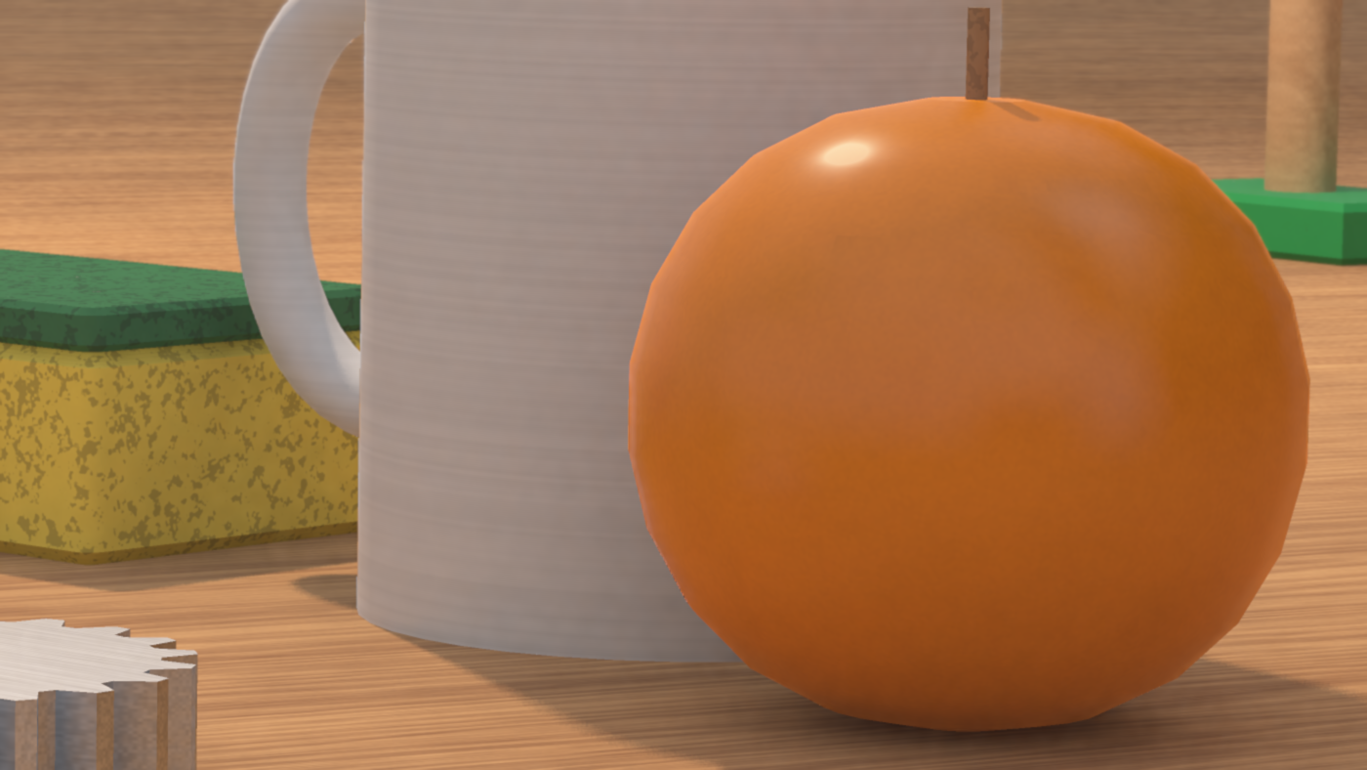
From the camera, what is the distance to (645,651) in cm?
63.0

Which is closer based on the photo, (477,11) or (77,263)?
(477,11)

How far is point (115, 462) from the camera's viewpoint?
0.701 meters

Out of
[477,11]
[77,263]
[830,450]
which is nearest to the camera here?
[830,450]

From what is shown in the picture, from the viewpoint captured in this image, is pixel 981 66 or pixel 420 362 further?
pixel 420 362

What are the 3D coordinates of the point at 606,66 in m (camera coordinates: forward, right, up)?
(0.624, -0.009, 0.038)

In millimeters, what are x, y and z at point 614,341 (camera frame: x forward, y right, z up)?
(627, -8, 5)

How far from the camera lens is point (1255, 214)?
127.1 centimetres

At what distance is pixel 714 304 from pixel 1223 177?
102.8 cm

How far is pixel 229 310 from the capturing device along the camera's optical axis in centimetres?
71.5

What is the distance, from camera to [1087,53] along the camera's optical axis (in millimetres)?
2498

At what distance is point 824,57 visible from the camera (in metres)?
0.626

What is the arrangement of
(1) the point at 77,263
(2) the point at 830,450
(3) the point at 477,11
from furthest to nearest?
1. (1) the point at 77,263
2. (3) the point at 477,11
3. (2) the point at 830,450

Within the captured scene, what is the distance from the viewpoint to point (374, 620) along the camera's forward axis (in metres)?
0.654

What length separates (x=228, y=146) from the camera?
163.2 centimetres

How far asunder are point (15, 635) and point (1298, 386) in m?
0.142

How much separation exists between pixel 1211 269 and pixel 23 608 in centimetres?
17.7

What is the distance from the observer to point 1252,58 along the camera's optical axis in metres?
2.481

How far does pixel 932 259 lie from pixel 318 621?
0.133 metres

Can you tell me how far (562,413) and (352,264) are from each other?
1.878 ft

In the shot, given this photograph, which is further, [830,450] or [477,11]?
[477,11]

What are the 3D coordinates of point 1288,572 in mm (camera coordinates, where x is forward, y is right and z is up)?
(719, 83, -26)

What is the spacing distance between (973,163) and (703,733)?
0.234 ft
